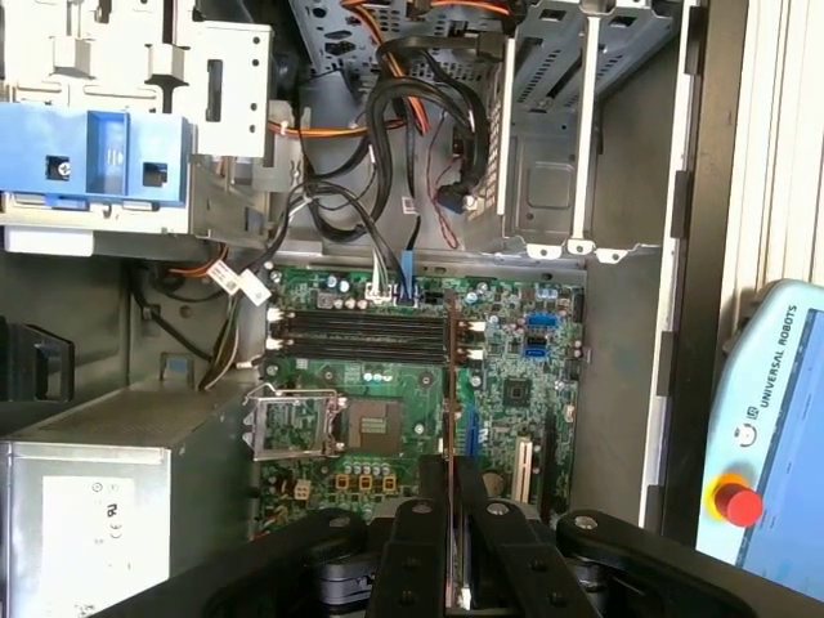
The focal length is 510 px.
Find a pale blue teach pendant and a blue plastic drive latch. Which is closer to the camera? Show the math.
Pale blue teach pendant: at (773, 401), depth ≈ 38.3 cm
Blue plastic drive latch: at (97, 155), depth ≈ 22.9 cm
Comparison: 22.9 < 38.3
Answer: blue plastic drive latch
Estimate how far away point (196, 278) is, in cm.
38.7
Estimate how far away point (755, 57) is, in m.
0.394
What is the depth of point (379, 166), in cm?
33.1
